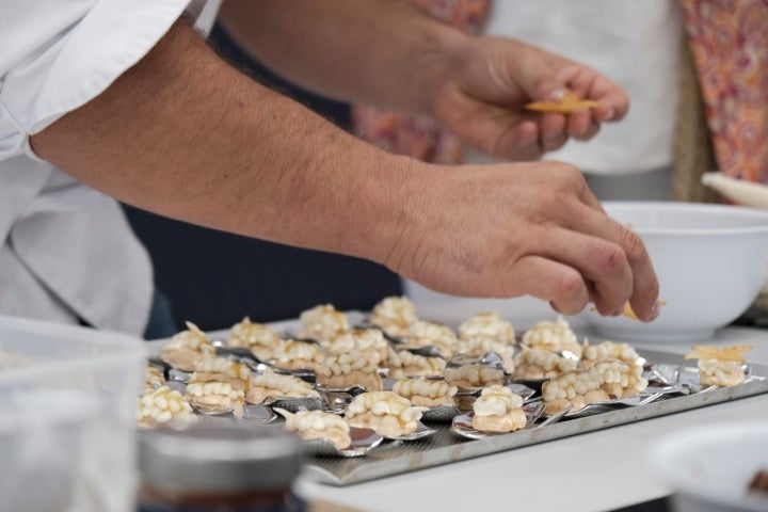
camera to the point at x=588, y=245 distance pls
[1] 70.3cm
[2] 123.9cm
2
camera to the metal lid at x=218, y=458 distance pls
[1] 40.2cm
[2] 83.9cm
2
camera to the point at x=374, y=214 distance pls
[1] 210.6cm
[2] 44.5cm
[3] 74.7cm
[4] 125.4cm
4
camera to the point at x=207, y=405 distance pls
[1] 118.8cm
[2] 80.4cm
1
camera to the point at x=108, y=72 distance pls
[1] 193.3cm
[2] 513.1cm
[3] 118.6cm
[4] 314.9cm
3
